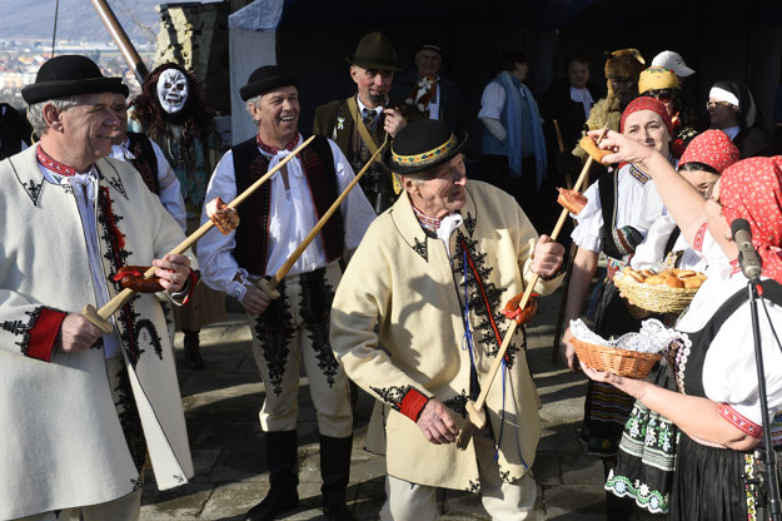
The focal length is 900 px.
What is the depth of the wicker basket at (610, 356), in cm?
279.9
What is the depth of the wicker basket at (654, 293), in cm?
340.1
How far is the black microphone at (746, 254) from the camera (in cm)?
232.6
